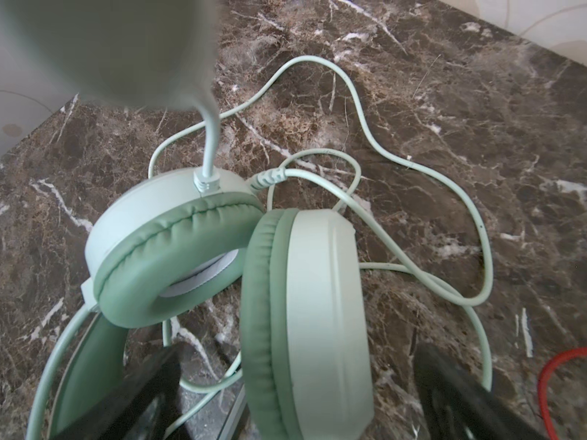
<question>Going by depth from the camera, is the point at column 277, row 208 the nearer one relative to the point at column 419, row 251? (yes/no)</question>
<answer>No</answer>
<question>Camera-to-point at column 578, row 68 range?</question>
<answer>~19.1 cm</answer>
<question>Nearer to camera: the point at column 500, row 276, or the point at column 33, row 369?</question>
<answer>The point at column 500, row 276</answer>
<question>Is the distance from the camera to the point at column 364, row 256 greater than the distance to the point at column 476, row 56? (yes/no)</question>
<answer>No</answer>
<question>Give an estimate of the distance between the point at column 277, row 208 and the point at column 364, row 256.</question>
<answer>~7.9 cm</answer>
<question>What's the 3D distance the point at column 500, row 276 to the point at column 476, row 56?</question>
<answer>~17.9 cm</answer>
